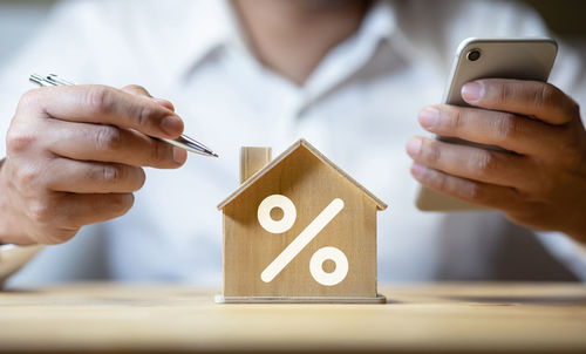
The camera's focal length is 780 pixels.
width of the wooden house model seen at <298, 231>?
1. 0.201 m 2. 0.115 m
2
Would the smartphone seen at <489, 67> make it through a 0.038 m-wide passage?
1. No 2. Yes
1
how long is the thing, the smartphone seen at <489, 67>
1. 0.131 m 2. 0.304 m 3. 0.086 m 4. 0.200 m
1
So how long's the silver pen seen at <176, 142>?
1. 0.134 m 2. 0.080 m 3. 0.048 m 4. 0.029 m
1
